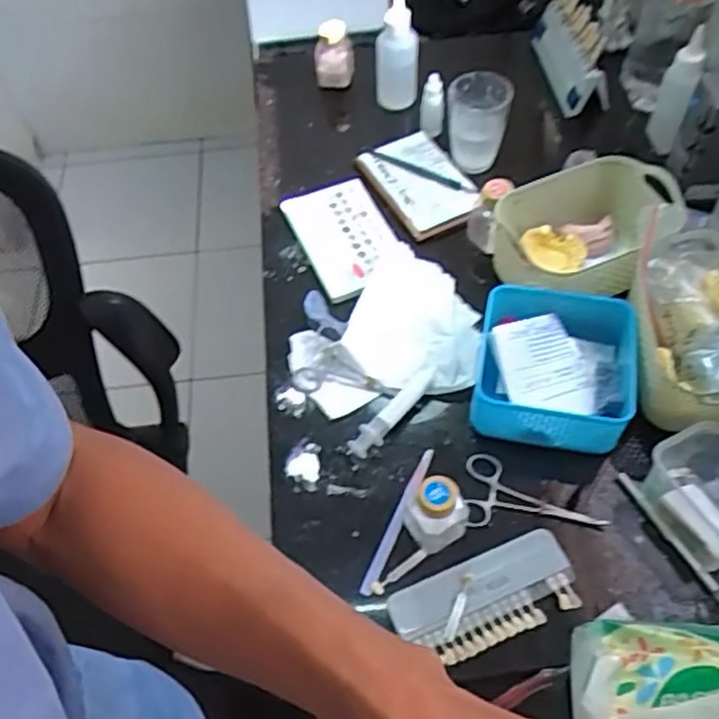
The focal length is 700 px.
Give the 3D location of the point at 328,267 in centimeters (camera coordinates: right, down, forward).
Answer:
(-3.4, -9.9, 75.7)

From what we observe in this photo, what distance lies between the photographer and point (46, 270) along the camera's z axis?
2.471 ft

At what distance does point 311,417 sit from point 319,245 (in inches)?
8.67

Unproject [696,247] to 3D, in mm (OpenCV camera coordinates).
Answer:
(307, -102, 638)

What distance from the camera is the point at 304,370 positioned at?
0.68 metres

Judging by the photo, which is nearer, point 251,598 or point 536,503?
point 251,598

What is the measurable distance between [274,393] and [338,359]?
0.07 metres

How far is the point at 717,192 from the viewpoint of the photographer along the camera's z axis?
0.77m

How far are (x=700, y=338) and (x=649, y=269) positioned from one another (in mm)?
74

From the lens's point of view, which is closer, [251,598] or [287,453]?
[251,598]

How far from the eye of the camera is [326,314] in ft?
2.29

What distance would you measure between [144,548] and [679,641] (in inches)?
14.70

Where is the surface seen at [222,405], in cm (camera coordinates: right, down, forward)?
(-31.5, 10.7, 160.1)

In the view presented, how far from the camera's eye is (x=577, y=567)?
1.845 ft

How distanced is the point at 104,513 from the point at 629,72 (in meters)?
0.87

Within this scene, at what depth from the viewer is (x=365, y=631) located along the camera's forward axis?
0.30m

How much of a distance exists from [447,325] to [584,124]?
1.265ft

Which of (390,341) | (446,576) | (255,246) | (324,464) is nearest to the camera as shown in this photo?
(446,576)

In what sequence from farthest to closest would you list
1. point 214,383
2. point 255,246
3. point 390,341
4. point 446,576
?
point 255,246 → point 214,383 → point 390,341 → point 446,576

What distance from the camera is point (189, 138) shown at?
2.06 meters

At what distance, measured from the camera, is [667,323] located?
631 mm

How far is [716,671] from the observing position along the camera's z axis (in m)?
0.45

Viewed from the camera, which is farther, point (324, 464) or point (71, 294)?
point (71, 294)
